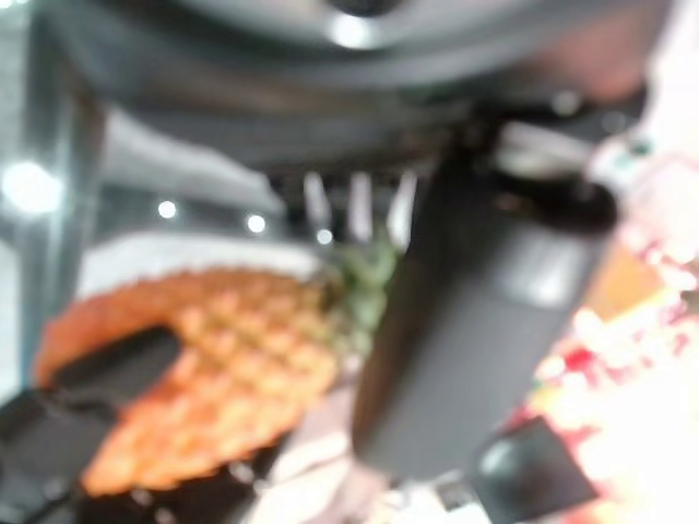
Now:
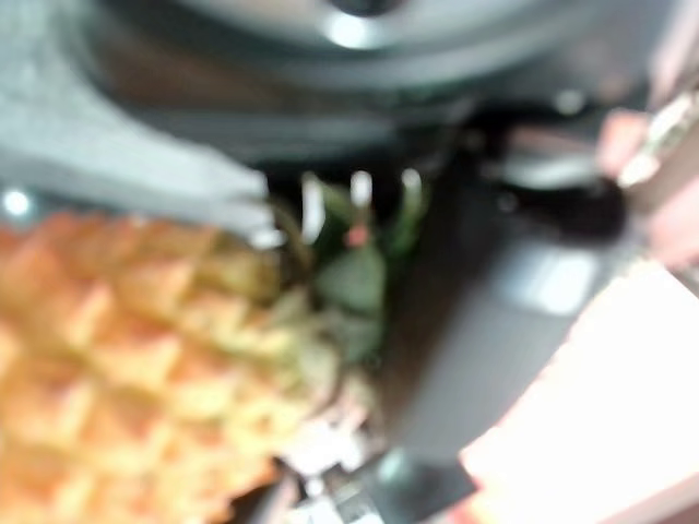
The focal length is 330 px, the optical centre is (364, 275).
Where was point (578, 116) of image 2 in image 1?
on the gripper
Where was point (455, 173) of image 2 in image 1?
on the gripper
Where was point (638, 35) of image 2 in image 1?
on the gripper
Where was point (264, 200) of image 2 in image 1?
on the gripper
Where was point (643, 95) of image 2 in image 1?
on the gripper
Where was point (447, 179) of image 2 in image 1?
on the gripper
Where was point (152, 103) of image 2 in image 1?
on the gripper
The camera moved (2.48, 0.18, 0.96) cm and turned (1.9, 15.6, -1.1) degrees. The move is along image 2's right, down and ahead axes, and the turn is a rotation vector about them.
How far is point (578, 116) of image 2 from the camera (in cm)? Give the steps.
In image 1: it moves with the camera, so can't triangulate
Estimated depth ≈ 4.0 cm
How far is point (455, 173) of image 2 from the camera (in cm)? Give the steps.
In image 1: it moves with the camera, so can't triangulate
Estimated depth ≈ 4.5 cm
